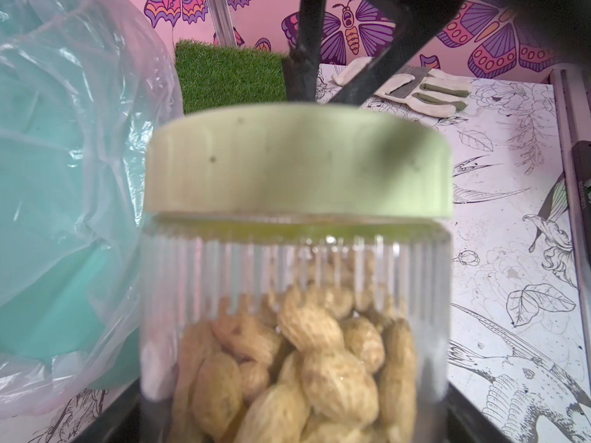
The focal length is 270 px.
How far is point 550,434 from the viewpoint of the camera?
0.221 m

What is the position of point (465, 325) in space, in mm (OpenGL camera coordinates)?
(172, -98, -274)

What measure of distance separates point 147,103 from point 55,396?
186mm

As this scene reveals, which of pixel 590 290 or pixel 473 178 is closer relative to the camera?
pixel 590 290

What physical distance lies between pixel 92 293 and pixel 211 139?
0.169 metres

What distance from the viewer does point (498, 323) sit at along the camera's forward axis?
0.272m

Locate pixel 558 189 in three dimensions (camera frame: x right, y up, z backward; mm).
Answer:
(343, 39, -355)

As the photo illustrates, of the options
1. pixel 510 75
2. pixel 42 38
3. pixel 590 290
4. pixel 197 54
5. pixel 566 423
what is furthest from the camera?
pixel 197 54

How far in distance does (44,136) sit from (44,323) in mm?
107

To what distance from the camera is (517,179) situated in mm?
373

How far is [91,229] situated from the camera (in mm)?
140

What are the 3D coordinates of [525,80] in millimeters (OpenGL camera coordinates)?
(453, 260, -532)

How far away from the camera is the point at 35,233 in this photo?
0.119m

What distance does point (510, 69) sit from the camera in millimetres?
529

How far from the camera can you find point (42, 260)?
4.80 inches

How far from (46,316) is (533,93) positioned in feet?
2.295

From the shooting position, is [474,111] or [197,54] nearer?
[474,111]

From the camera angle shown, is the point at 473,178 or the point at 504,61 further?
the point at 504,61

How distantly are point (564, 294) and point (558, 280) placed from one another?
0.015 m

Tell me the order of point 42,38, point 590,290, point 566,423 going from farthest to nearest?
1. point 590,290
2. point 566,423
3. point 42,38

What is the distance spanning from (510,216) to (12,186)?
0.451m

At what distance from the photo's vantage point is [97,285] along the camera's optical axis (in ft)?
0.535

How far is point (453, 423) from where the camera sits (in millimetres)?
70
